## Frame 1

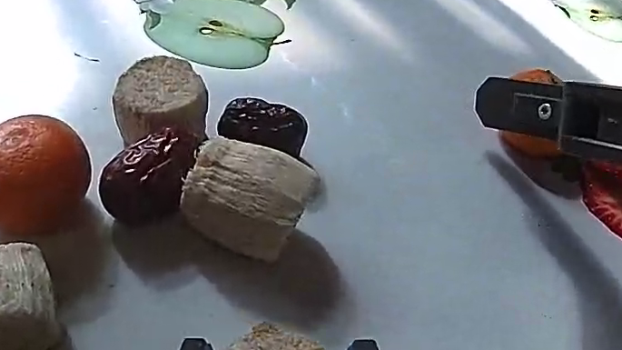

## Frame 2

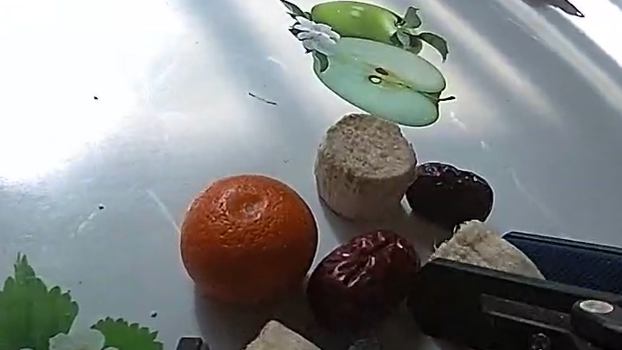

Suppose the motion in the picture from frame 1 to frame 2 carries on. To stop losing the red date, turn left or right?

Right

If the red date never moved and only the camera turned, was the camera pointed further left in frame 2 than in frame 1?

Yes

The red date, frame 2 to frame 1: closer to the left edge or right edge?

Left edge

